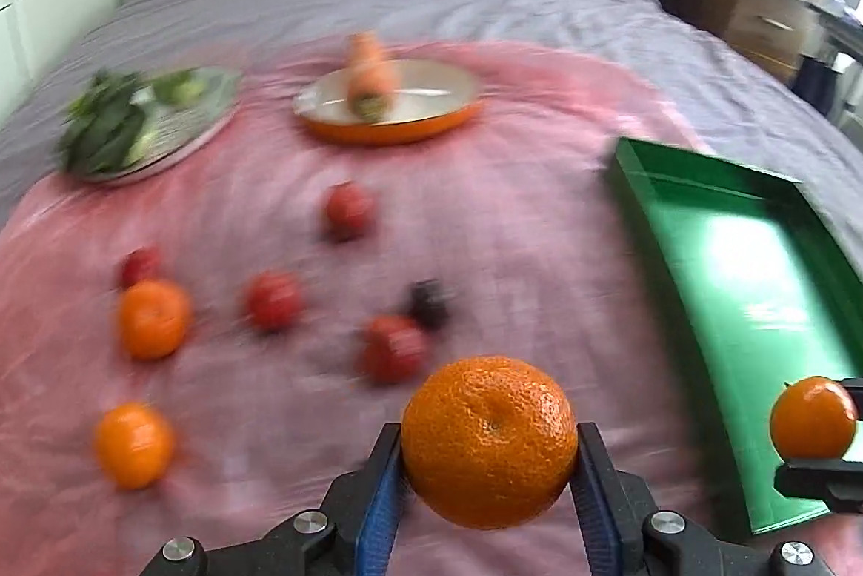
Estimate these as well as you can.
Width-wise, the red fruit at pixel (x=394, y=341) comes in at 3.1 centimetres.
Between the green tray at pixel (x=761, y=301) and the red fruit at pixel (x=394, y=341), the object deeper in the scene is the green tray.
